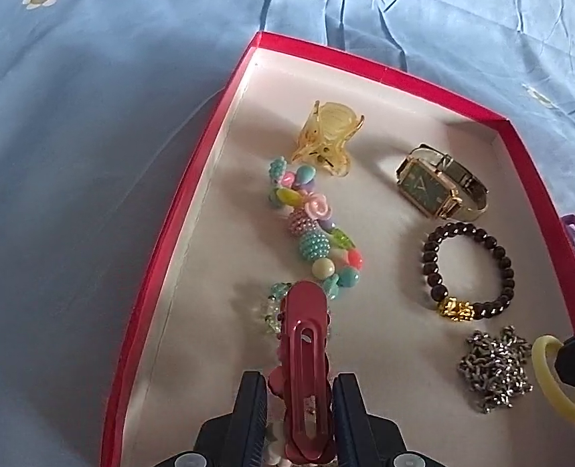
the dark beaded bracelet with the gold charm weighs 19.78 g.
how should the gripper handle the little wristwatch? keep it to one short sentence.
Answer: grip it gently by the band so the watch face doesn't get scratched.
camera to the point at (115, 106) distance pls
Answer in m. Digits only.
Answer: 0.244
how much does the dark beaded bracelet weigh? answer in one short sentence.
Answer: the dark beaded bracelet weighs 19.78 g.
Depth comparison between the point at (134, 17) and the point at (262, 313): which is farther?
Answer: point at (134, 17)
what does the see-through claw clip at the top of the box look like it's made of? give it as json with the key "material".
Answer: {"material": "plastic"}
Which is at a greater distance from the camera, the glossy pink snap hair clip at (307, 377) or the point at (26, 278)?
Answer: point at (26, 278)
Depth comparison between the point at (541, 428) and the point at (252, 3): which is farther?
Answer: point at (252, 3)
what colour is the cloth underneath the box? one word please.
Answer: blue
